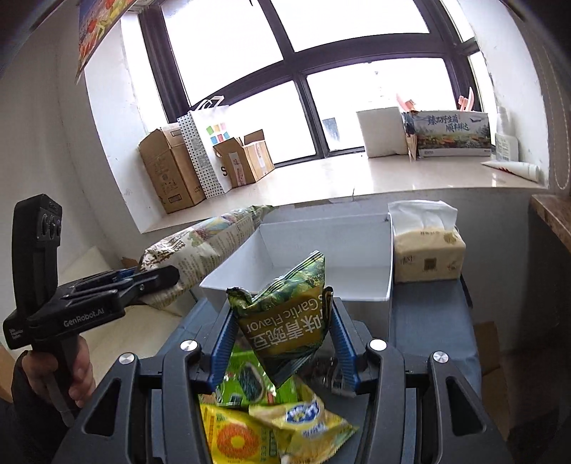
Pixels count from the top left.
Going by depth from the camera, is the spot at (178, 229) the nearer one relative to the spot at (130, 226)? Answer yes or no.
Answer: yes
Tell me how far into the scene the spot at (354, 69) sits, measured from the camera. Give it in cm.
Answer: 67 centimetres
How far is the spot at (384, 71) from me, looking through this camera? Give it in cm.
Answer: 63 centimetres
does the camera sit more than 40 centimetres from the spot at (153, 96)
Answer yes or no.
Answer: yes
